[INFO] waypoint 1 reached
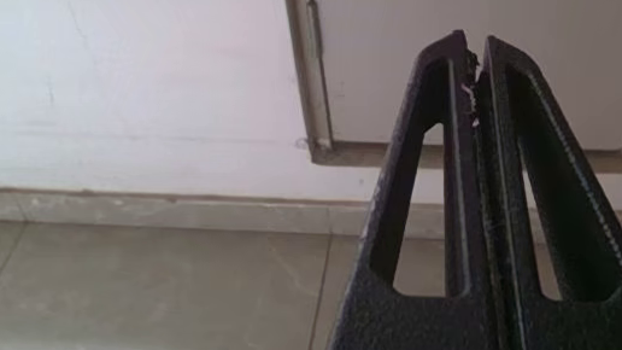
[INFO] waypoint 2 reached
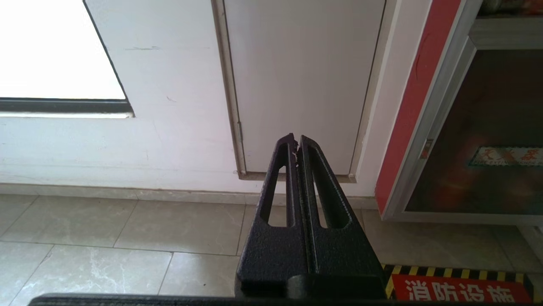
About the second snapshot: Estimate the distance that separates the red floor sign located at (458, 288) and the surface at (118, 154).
1.60 m
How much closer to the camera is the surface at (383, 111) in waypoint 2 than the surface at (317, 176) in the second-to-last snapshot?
0.35 m
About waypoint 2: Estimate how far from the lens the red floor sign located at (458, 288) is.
1.10 m
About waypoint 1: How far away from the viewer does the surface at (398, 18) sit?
1.15 m
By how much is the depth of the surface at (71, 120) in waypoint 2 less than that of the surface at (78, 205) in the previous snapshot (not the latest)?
0.33 m
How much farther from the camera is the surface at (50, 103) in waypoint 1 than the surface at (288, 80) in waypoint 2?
0.35 m
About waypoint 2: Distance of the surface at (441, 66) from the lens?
0.73 m
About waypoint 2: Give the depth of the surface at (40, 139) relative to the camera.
1.31 m
